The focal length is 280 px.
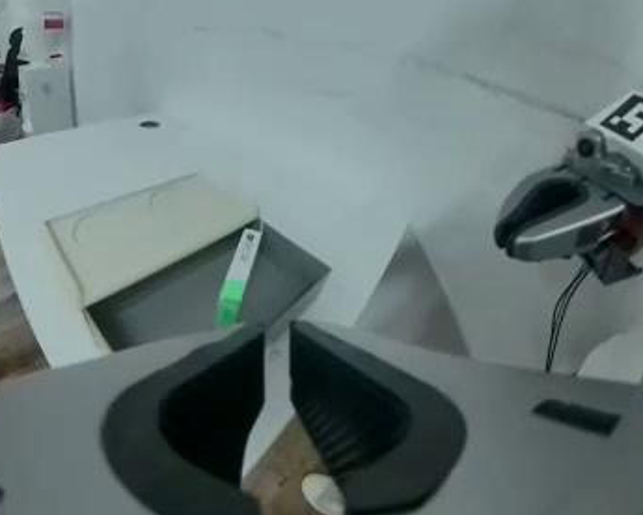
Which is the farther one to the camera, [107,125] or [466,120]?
[107,125]

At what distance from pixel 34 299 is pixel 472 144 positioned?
702 millimetres

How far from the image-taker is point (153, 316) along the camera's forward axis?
0.280m

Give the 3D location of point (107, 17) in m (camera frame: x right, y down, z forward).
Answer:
(-0.908, -0.994, 0.698)

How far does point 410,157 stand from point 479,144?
132 millimetres

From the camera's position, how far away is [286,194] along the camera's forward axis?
56.5 cm

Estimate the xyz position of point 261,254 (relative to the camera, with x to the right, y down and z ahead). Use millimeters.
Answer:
(-84, -2, 396)

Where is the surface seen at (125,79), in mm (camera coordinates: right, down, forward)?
(-791, -698, 812)

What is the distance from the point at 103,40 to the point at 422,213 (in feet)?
4.810

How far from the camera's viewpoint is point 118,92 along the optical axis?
2.875ft

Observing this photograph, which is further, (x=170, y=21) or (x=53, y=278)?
(x=170, y=21)

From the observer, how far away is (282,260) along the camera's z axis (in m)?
0.380

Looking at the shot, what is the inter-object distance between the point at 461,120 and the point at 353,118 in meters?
0.214

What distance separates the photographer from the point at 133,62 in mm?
750

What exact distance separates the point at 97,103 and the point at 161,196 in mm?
1320

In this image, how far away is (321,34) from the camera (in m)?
0.466

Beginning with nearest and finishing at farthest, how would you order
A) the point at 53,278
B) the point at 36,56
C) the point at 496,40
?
the point at 53,278 → the point at 496,40 → the point at 36,56

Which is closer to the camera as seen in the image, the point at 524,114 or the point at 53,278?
the point at 53,278

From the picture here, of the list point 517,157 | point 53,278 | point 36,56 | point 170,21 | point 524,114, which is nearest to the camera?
point 53,278

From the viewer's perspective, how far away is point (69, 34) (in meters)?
0.884

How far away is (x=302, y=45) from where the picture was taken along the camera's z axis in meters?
0.494

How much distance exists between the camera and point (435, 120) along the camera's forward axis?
18.64 inches

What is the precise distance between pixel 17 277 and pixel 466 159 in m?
0.729
